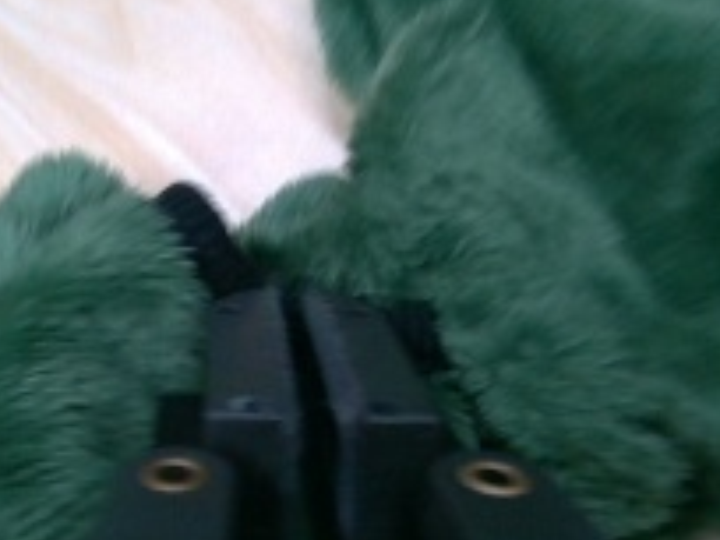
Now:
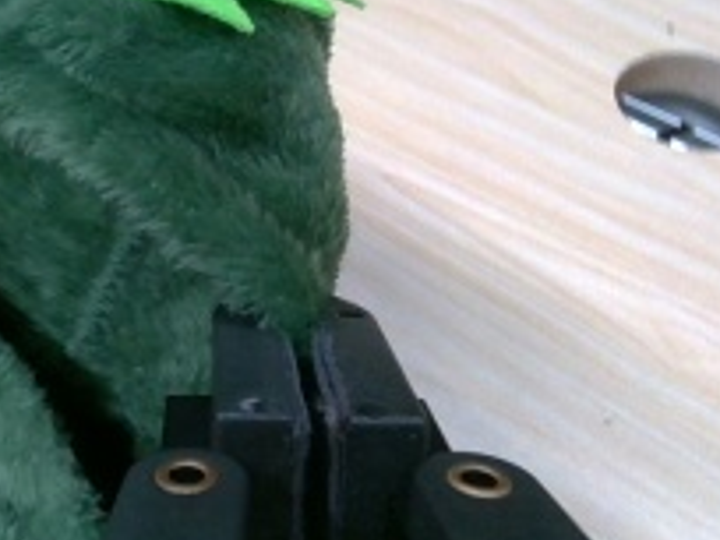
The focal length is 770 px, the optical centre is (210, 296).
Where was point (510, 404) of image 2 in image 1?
out of view
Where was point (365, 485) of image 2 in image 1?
on the gripper
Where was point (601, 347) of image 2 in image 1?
out of view
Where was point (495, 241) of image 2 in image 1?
out of view
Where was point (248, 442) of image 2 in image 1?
on the gripper
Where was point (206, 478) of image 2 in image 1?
on the gripper
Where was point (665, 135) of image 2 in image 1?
out of view
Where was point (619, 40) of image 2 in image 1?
out of view
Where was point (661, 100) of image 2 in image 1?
out of view
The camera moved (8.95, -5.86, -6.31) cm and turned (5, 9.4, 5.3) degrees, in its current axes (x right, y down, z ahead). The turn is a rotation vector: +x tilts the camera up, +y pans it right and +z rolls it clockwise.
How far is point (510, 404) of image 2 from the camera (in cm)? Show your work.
In image 1: out of view, so can't triangulate
Depth by eye ≈ 20.9 cm
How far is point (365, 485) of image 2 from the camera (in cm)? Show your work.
In image 1: it moves with the camera, so can't triangulate
Depth by eye ≈ 7.5 cm
